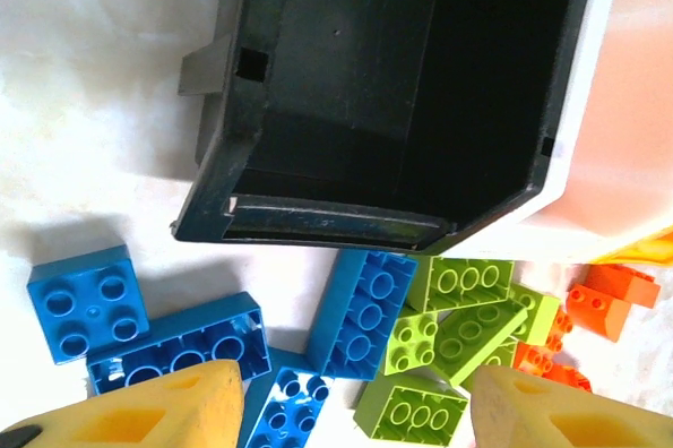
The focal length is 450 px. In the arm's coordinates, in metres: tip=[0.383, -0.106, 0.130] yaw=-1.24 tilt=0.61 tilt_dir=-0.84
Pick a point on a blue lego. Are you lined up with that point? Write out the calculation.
Blue lego: at (368, 286)
Going straight down, the gripper lands at: (211, 250)
Error right in the image ≈ 0.065 m
Error up in the image ≈ -0.021 m
Image right, in the arm's axes = (cos(yaw), sin(yaw)) = (cos(-1.24), sin(-1.24)) = (0.325, -0.946)
Image up, in the arm's axes = (-sin(yaw), cos(yaw)) = (0.946, 0.325)
Move = error right × image right + error up × image up = 0.065 × (0.325, -0.946) + (-0.021) × (0.946, 0.325) = (0.001, -0.068) m
New position = tip + move = (0.383, -0.106) + (0.001, -0.068) = (0.384, -0.174) m
Length of the move = √(0.001² + (-0.068)²) = 0.068 m
Lined up (within 0.02 m)? 0.068 ≥ 0.02, so no
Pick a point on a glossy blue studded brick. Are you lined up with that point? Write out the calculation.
Glossy blue studded brick: at (86, 298)
Going straight down, the gripper lands at: (211, 250)
Error right in the image ≈ -0.047 m
Error up in the image ≈ -0.005 m
Image right, in the arm's axes = (cos(yaw), sin(yaw)) = (cos(-1.24), sin(-1.24)) = (0.325, -0.946)
Image up, in the arm's axes = (-sin(yaw), cos(yaw)) = (0.946, 0.325)
Move = error right × image right + error up × image up = -0.047 × (0.325, -0.946) + (-0.005) × (0.946, 0.325) = (-0.020, 0.043) m
New position = tip + move = (0.383, -0.106) + (-0.020, 0.043) = (0.363, -0.063) m
Length of the move = √((-0.020)² + 0.043²) = 0.047 m
Lined up (within 0.02 m)? 0.047 ≥ 0.02, so no
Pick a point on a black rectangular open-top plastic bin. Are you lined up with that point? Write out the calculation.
Black rectangular open-top plastic bin: at (382, 83)
Going straight down, the gripper lands at: (211, 250)
Error right in the image ≈ 0.083 m
Error up in the image ≈ 0.071 m
Image right, in the arm's axes = (cos(yaw), sin(yaw)) = (cos(-1.24), sin(-1.24)) = (0.325, -0.946)
Image up, in the arm's axes = (-sin(yaw), cos(yaw)) = (0.946, 0.325)
Move = error right × image right + error up × image up = 0.083 × (0.325, -0.946) + 0.071 × (0.946, 0.325) = (0.094, -0.055) m
New position = tip + move = (0.383, -0.106) + (0.094, -0.055) = (0.477, -0.161) m
Length of the move = √(0.094² + (-0.055)²) = 0.109 m
Lined up (within 0.02 m)? 0.109 ≥ 0.02, so no
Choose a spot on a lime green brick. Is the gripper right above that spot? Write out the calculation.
Lime green brick: at (403, 407)
Going straight down, the gripper lands at: (211, 250)
Error right in the image ≈ 0.092 m
Error up in the image ≈ -0.099 m
Image right, in the arm's axes = (cos(yaw), sin(yaw)) = (cos(-1.24), sin(-1.24)) = (0.325, -0.946)
Image up, in the arm's axes = (-sin(yaw), cos(yaw)) = (0.946, 0.325)
Move = error right × image right + error up × image up = 0.092 × (0.325, -0.946) + (-0.099) × (0.946, 0.325) = (-0.064, -0.119) m
New position = tip + move = (0.383, -0.106) + (-0.064, -0.119) = (0.319, -0.225) m
Length of the move = √((-0.064)² + (-0.119)²) = 0.135 m
Lined up (within 0.02 m)? 0.135 ≥ 0.02, so no
